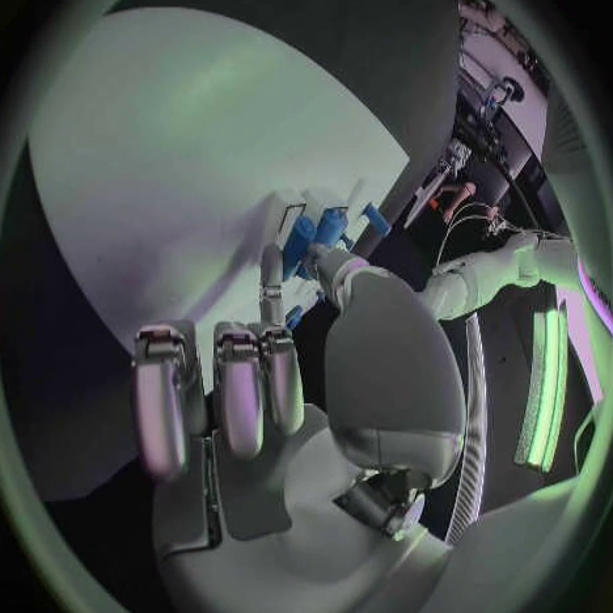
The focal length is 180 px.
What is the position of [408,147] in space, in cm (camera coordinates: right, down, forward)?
(15.6, -19.3, 20.2)

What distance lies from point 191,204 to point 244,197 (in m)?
0.031

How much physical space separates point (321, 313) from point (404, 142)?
1.599ft

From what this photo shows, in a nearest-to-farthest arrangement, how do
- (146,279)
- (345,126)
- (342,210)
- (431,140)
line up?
(146,279) → (345,126) → (342,210) → (431,140)

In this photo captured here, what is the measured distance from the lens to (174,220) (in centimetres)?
6.5

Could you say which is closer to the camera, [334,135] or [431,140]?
[334,135]

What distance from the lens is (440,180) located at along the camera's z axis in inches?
43.35

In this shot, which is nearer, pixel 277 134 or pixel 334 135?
pixel 277 134

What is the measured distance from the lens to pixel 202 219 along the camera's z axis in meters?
0.077

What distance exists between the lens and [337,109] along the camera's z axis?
84 mm

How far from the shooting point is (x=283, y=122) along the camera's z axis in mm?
71

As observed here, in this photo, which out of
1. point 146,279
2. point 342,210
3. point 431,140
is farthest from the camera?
point 431,140

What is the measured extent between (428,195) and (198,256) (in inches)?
70.61

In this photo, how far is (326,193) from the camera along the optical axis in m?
0.137

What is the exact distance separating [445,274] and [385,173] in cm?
27.0

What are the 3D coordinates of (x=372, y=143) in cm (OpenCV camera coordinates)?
(6.4, -12.5, 13.5)

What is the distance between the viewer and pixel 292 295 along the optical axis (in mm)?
286

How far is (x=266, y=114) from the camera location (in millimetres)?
62

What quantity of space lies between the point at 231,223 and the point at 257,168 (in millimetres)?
30

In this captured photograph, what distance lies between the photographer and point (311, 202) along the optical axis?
0.119m

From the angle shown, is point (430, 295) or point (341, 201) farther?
point (430, 295)

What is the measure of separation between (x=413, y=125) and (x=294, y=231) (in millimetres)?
220

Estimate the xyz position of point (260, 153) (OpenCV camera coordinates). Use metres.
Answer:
(-0.023, -0.063, 0.076)
